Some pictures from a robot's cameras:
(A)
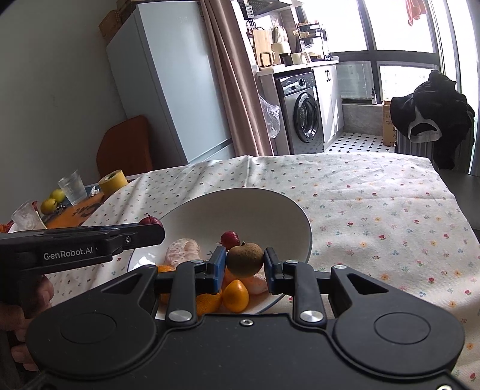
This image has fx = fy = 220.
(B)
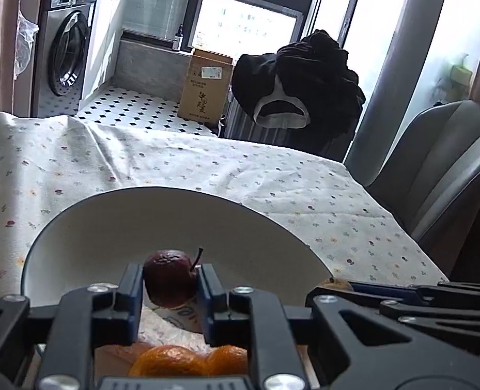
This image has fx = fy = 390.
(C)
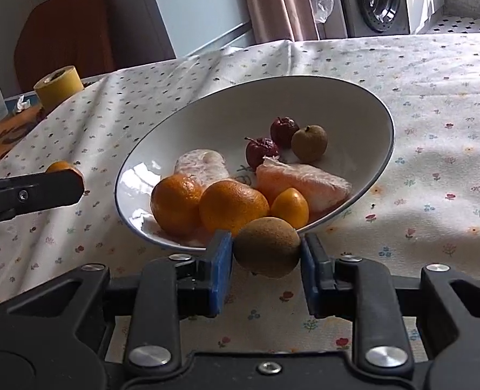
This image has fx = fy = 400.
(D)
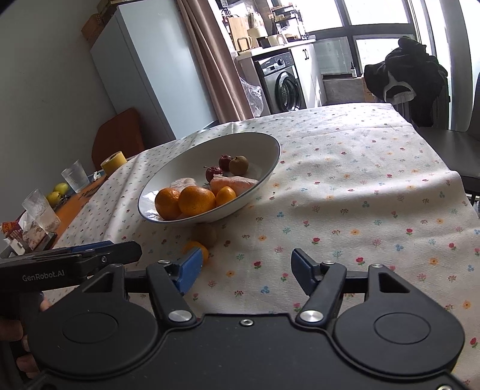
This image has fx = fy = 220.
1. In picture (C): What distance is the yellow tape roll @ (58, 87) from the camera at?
57.9 cm.
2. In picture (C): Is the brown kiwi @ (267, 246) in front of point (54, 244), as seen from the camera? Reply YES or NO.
YES.
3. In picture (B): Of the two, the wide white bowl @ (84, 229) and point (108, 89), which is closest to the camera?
The wide white bowl @ (84, 229).
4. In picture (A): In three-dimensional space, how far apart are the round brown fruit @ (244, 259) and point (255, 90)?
123.4 cm.
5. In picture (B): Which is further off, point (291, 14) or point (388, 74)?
Point (291, 14).
